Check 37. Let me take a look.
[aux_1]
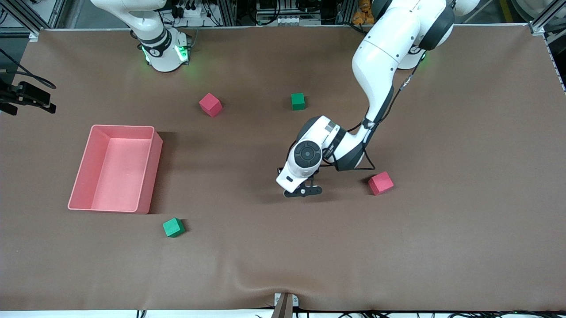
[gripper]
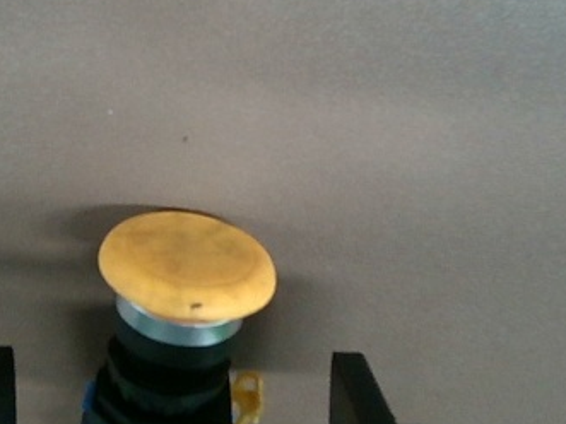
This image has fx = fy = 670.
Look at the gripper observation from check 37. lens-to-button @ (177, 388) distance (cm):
14.5
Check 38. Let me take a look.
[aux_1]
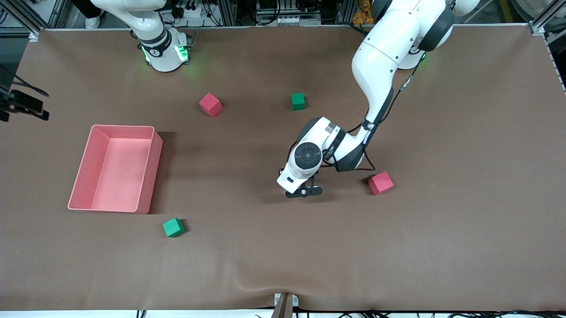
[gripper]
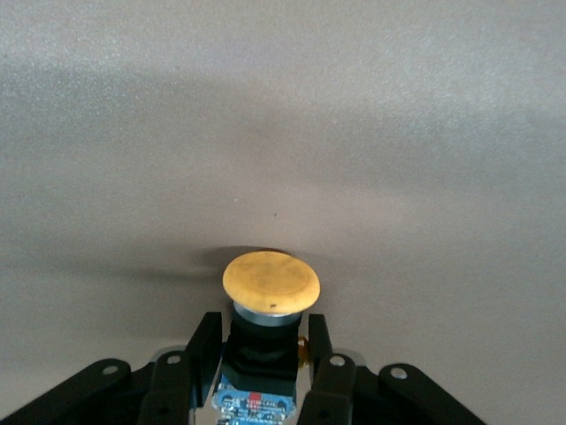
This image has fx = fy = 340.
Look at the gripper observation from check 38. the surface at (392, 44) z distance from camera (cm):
13.3
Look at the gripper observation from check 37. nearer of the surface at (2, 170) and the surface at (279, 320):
surface at (2, 170)
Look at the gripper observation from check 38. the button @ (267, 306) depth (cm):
12.7
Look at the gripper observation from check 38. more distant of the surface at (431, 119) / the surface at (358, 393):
surface at (431, 119)
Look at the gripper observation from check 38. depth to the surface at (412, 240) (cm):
15.9
